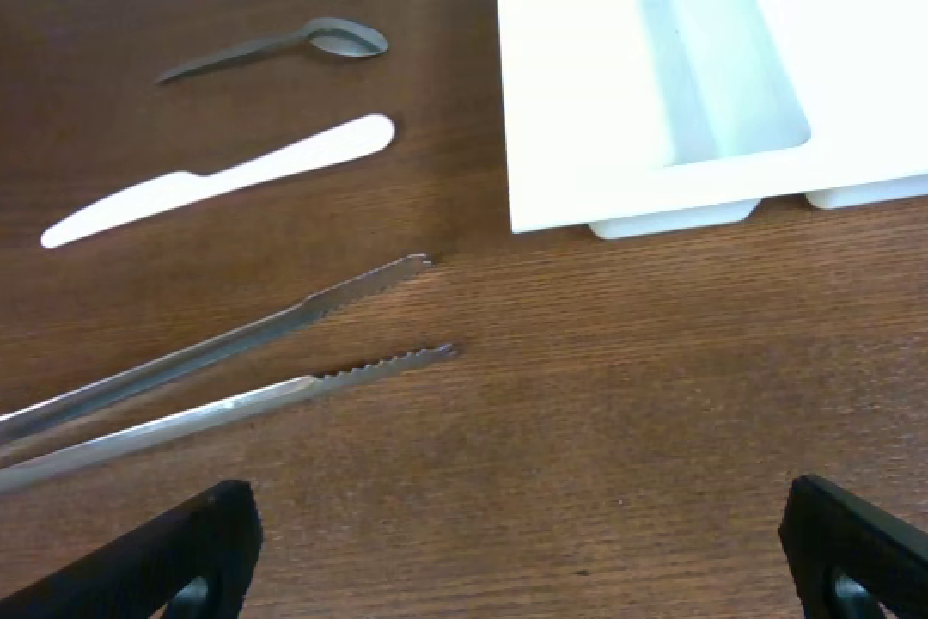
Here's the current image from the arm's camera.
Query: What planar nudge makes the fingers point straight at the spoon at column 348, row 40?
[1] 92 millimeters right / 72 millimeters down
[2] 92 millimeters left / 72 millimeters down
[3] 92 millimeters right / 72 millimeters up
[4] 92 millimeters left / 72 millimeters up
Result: [4] 92 millimeters left / 72 millimeters up
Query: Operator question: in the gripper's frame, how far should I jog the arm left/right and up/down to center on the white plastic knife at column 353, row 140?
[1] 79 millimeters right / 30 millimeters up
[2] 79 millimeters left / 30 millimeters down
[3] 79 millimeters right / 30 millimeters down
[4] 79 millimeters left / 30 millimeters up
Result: [4] 79 millimeters left / 30 millimeters up
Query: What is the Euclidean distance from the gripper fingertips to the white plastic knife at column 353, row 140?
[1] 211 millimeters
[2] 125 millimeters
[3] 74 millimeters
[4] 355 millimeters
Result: [1] 211 millimeters
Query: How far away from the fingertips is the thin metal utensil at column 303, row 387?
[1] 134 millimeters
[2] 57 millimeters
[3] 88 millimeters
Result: [1] 134 millimeters
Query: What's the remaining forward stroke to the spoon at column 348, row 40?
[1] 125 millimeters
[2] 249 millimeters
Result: [2] 249 millimeters
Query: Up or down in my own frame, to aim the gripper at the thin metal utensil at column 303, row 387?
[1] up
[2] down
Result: [2] down
